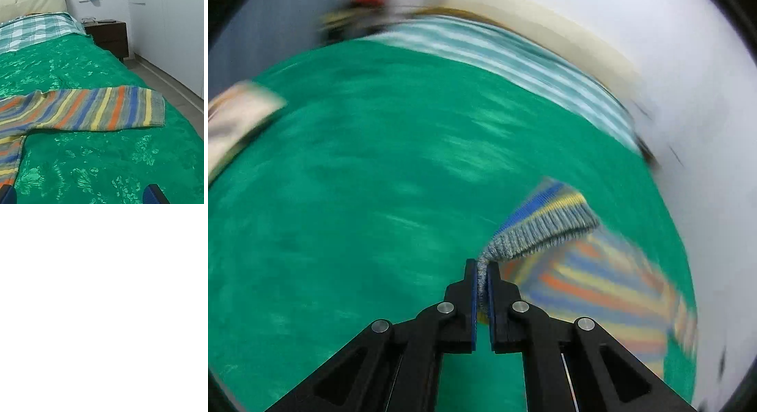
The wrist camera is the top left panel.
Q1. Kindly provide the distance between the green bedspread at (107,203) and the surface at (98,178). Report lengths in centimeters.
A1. 3.9 cm.

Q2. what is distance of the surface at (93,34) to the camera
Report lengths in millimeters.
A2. 1635 mm.

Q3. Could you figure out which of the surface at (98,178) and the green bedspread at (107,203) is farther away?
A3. The surface at (98,178).

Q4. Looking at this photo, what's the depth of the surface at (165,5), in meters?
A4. 1.281 m.

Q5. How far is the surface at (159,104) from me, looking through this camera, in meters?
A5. 0.343 m.

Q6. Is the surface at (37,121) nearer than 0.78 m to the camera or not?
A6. Yes.

